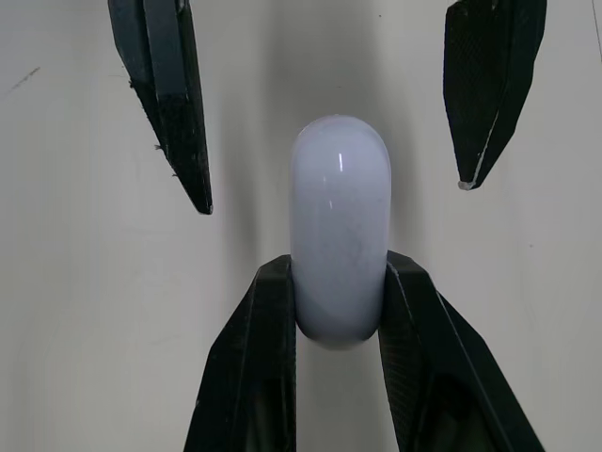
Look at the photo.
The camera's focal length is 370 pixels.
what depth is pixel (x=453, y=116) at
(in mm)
105 mm
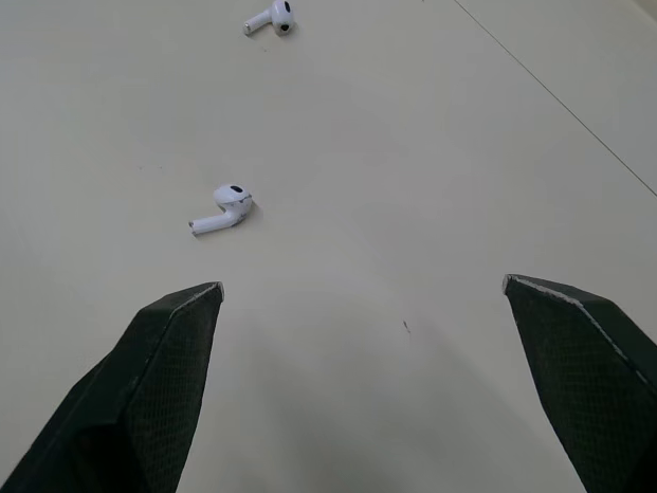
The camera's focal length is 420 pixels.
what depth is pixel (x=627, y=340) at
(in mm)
64 mm
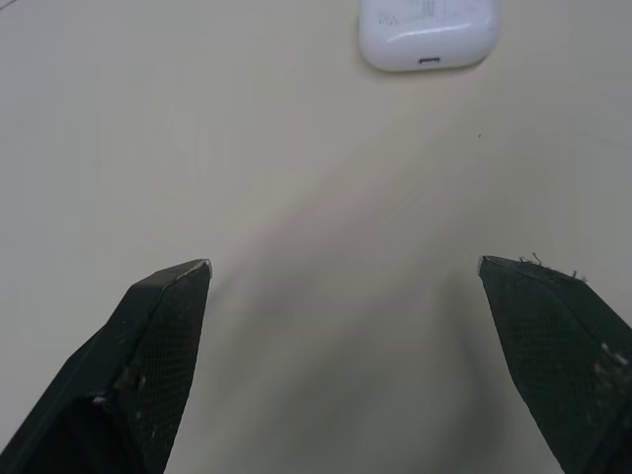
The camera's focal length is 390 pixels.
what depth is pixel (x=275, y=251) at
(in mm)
129 mm
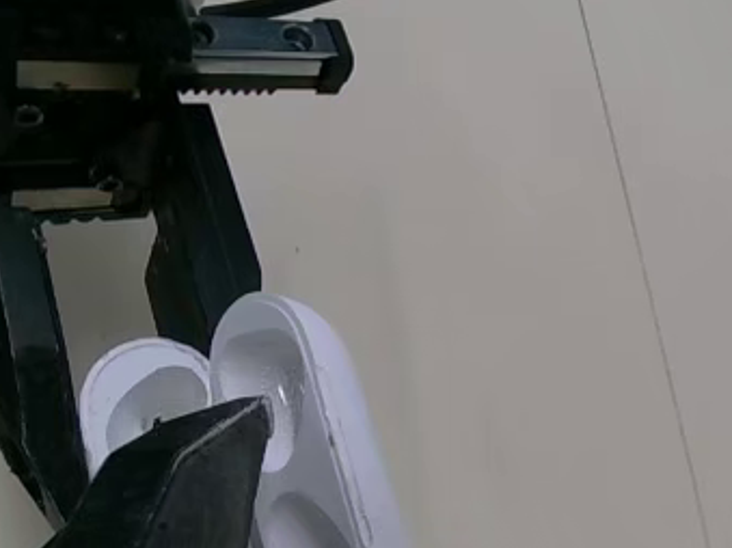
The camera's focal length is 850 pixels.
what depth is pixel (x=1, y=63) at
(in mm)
139 mm
